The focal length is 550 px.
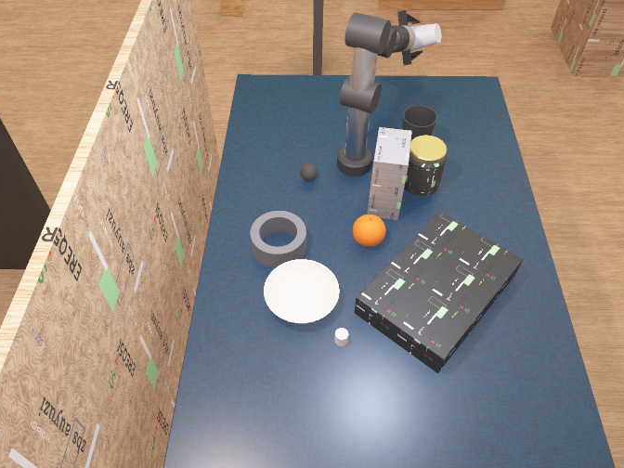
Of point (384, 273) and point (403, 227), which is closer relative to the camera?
point (384, 273)

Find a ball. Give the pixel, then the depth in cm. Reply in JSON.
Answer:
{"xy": [308, 172], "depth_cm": 122.6}

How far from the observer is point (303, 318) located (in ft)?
3.363

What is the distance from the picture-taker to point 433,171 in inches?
45.78

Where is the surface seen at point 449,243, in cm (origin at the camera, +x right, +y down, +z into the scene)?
(26.4, 1.9, 107.6)

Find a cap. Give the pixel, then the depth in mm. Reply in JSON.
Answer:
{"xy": [341, 337], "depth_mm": 981}

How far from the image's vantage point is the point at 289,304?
1047mm

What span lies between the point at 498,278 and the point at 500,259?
0.044 metres

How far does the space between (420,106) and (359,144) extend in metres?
0.175

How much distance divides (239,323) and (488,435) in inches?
18.25

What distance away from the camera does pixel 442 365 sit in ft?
3.131

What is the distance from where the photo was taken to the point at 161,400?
1173mm

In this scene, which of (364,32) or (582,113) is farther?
(582,113)

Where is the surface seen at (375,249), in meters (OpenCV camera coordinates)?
(0.129, 0.031, 1.135)

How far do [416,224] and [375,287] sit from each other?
0.749 feet

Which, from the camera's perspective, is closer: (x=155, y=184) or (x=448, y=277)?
(x=448, y=277)

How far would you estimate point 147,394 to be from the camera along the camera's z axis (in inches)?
42.27

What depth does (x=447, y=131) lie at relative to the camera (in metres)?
1.362

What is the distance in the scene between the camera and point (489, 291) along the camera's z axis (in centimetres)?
100.9

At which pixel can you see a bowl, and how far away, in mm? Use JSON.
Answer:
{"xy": [301, 291], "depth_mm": 1066}
